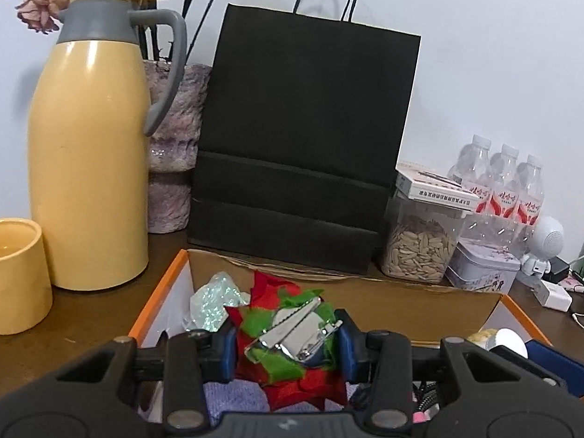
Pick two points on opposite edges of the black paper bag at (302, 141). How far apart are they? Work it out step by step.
Physical size ≈ 25.2 cm
Endpoints: (201, 123), (397, 158)
Apparent size = √((397 - 201)² + (158 - 123)²) = 199 px
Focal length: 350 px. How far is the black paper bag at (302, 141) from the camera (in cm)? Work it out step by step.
Distance = focal length × physical size / apparent size = 350 × 25.2 / 199 = 44.3 cm
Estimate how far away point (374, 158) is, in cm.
41.5
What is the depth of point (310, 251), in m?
0.462
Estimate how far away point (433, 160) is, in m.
0.528
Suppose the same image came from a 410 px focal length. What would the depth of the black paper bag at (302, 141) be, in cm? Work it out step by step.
Distance = focal length × physical size / apparent size = 410 × 25.2 / 199 = 51.9 cm
